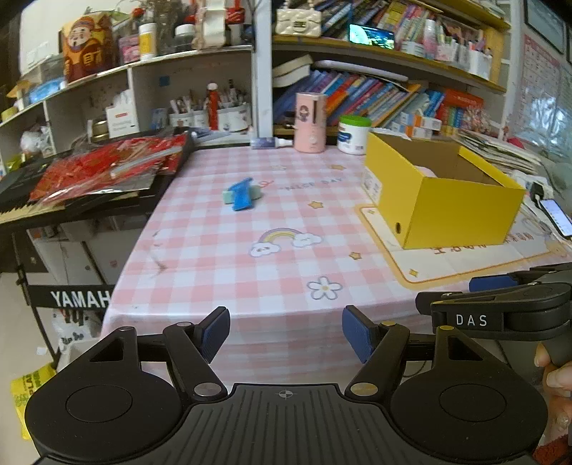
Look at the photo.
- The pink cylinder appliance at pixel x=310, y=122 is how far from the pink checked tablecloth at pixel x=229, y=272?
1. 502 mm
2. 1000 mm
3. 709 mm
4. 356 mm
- 1
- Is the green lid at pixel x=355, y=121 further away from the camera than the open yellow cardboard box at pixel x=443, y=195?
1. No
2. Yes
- 2
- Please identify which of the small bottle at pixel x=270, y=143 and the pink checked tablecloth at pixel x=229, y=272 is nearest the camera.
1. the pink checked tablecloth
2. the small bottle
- 1
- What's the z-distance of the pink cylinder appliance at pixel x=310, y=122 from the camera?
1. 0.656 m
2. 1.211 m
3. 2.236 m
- 1
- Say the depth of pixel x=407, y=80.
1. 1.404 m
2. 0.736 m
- 2
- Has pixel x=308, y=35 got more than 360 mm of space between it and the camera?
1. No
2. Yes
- 2
